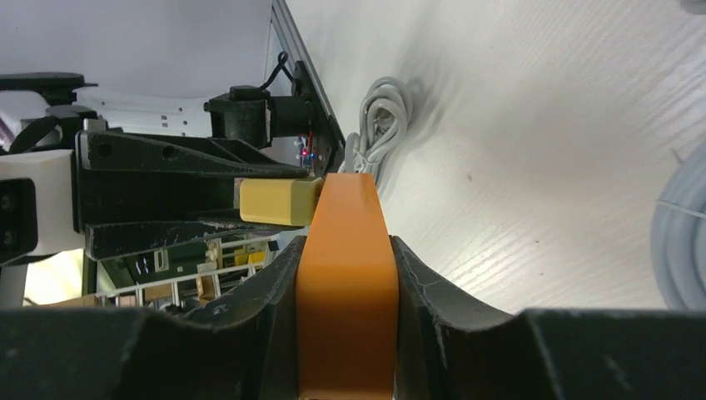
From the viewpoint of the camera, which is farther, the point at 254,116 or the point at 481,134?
the point at 254,116

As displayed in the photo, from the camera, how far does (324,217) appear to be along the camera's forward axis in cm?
14.6

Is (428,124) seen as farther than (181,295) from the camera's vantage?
No

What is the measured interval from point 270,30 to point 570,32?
0.691m

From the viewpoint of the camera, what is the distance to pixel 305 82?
55.3 cm

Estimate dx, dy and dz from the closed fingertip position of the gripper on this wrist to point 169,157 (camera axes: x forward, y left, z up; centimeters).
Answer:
(6.4, 10.7, 4.3)

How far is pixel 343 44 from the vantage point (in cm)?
44.4

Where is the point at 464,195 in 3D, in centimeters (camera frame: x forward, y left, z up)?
(27.9, -8.8, 0.5)

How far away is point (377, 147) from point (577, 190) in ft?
0.654

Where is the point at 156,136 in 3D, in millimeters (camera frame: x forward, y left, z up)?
(223, 121, 40)

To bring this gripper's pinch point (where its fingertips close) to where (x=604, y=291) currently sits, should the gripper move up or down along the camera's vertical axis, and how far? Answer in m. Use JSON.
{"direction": "down", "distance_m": 0.031}

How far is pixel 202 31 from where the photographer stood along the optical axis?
719 millimetres

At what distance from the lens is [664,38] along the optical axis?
0.505 feet

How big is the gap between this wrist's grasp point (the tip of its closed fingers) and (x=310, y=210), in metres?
0.065

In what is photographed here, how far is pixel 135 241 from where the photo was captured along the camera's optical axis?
21.0 cm

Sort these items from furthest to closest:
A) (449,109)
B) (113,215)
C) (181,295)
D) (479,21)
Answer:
(181,295) → (449,109) → (479,21) → (113,215)

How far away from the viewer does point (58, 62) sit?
67.4 cm

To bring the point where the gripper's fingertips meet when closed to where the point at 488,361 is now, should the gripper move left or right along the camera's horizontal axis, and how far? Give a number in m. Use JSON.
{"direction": "right", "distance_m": 0.019}

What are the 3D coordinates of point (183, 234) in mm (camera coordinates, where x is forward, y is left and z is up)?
(221, 103, -20)

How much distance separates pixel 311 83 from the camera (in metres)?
0.549

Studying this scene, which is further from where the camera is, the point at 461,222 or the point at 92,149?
the point at 461,222

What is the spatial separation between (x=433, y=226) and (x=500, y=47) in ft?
0.503

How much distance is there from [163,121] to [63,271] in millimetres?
4257

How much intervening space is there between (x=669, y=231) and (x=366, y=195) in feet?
0.383

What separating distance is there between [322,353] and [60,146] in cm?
30.4

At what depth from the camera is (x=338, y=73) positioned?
46.6cm

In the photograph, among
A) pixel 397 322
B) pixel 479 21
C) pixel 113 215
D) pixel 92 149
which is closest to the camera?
pixel 397 322
